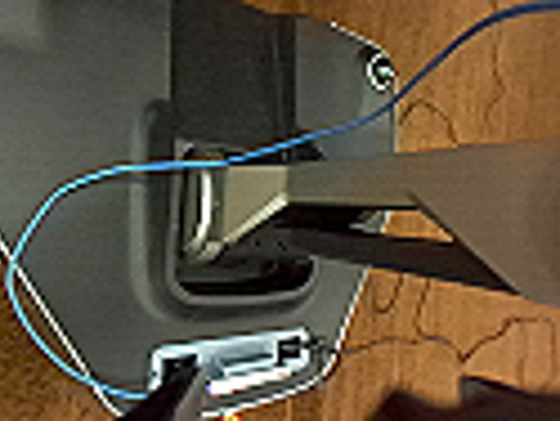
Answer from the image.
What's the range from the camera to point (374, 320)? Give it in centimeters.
113.9
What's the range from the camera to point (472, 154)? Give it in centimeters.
21.2
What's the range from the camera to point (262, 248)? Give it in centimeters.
37.0
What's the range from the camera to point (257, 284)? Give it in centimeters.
53.9
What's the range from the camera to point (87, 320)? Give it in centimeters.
40.6
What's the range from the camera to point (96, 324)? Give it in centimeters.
41.2
